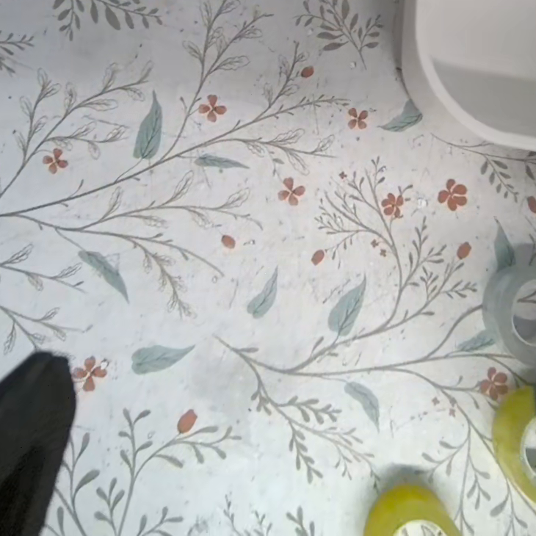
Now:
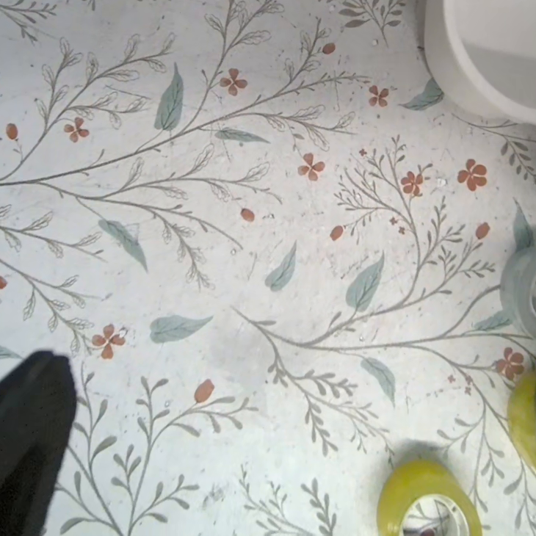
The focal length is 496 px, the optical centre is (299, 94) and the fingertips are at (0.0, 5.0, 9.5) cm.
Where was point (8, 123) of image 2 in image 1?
out of view
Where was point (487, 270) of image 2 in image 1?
[469, 290]
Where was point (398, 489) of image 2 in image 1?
[383, 515]
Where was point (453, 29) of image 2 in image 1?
[425, 53]
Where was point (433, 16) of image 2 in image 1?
[409, 38]
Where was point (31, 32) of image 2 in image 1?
[8, 64]
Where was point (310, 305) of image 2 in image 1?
[292, 330]
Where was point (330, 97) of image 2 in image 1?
[309, 120]
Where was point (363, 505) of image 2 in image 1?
[349, 532]
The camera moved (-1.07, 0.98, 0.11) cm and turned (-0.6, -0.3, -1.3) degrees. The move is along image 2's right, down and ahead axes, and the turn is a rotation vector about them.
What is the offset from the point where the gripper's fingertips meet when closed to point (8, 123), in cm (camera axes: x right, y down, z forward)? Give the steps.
In image 1: out of view, so can't triangulate
Estimated depth ≈ 26.6 cm
Right of the camera = (x - centre x) × depth / focal length = (8 - 299) × 26.6 / 496 = -15.6 cm
Down from the camera = (y - centre y) × depth / focal length = (123 - 94) × 26.6 / 496 = 1.6 cm
Offset = (right, down, depth) - fingertips = (-15.6, 1.6, 26.6) - (0.0, 5.0, 9.5) = (-15.6, -3.4, 17.1) cm
Between the fingers? no
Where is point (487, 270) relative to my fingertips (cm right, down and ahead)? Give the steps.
In image 1: (469, 290)
Lens distortion: small
Corrected for the turn = (469, 290) rotated by (0.6, 0.3, 1.3) degrees = (467, 288)
Shift in x = 467 - 487 = -20 px
Pixels from centre = 467 - 299 = 168 px
Depth = (focal length × move right - pixels from centre × move ahead) / shift = (496 × (-1.07) - 168 × 0.11) / (-20) = (-530.72 - 18.48) / (-20) = -549.2 / (-20) = 27.5 cm
Right of the camera ≈ 10.5 cm
Down from the camera ≈ 9.2 cm
Offset = (right, down, depth) - fingertips = (10.5, 9.2, 27.5) - (0.0, 5.0, 9.5) = (10.5, 4.2, 18.0) cm
Between the fingers? no
